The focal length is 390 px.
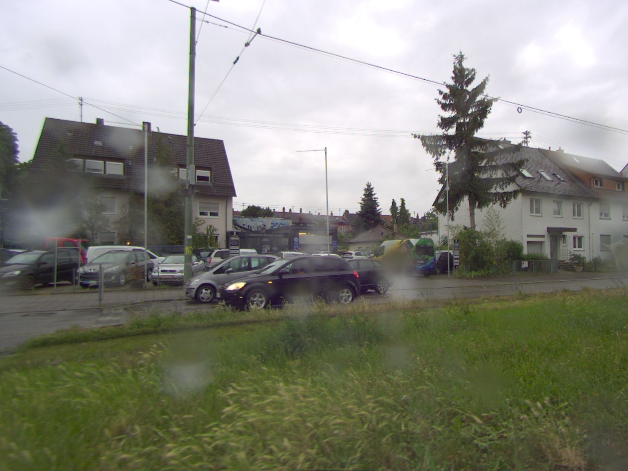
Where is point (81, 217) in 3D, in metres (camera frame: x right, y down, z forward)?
(-16.53, -1.24, 28.46)

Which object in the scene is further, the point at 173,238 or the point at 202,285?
the point at 173,238

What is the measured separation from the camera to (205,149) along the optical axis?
4188cm

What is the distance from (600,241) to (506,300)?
3347cm

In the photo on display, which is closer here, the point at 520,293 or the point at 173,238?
the point at 520,293

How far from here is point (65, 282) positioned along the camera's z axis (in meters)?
17.9

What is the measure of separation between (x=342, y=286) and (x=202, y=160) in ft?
106

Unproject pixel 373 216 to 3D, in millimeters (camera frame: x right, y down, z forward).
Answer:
(9465, -2838, 61182)

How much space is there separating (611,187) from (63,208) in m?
48.3

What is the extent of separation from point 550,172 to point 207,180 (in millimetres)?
32251

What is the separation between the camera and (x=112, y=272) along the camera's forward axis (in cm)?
1710

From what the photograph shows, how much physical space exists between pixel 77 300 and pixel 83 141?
2928 centimetres

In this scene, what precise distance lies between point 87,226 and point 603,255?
46.8 m

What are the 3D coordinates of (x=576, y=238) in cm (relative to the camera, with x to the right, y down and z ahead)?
(2426, 24, 3443)

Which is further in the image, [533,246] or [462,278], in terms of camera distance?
[533,246]

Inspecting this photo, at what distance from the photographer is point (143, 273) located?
16906 millimetres

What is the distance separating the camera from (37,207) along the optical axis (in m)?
27.5

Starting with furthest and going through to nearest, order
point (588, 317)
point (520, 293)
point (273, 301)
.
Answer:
1. point (520, 293)
2. point (273, 301)
3. point (588, 317)

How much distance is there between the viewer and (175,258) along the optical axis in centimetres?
1991

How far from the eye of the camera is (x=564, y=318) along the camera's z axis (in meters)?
6.49

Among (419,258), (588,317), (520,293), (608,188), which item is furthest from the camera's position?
(608,188)

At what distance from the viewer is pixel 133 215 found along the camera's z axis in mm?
32388

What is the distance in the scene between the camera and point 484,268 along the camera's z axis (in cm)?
2478
